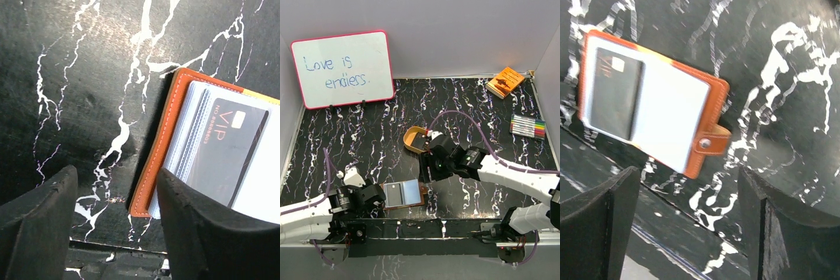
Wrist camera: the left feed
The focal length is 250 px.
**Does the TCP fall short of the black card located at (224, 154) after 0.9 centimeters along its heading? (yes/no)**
Yes.

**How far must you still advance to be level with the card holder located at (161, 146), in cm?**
1.9 centimeters.

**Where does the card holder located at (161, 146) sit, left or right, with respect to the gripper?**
Right.

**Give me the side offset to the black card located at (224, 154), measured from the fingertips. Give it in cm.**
7.2 centimeters right.

